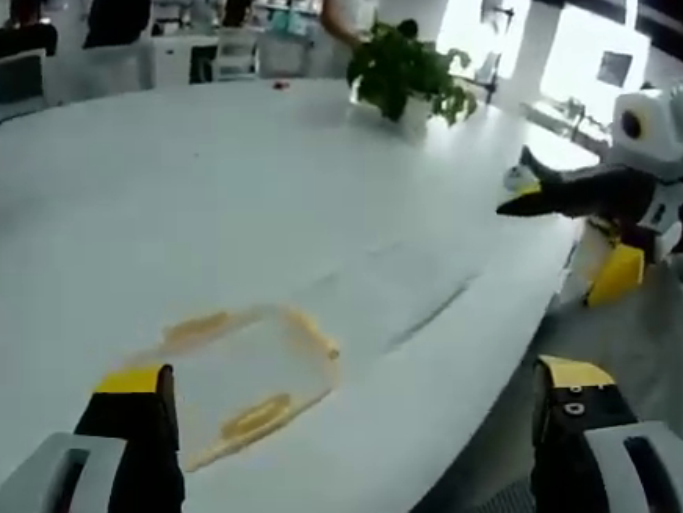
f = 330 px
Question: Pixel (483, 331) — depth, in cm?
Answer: about 35.0 cm

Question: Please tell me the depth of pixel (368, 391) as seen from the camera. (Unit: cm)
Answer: about 27.6 cm

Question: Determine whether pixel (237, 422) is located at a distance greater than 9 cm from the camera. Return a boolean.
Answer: true

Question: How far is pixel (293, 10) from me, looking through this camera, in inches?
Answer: about 130.8 in

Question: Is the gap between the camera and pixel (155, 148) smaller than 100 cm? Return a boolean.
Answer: true

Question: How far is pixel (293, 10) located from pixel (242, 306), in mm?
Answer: about 4354 mm

